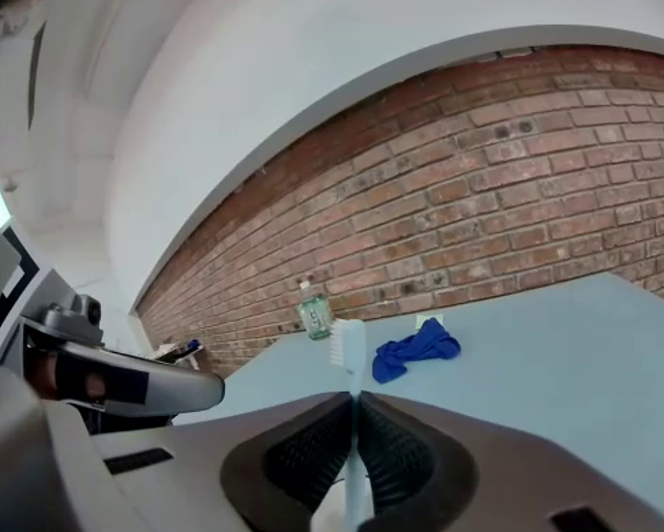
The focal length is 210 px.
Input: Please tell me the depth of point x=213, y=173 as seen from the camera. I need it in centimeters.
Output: Approximately 74.8 cm.
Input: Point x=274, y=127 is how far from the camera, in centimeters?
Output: Approximately 57.5 cm.
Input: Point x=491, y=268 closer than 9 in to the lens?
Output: No.
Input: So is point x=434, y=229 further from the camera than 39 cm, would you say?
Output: Yes.
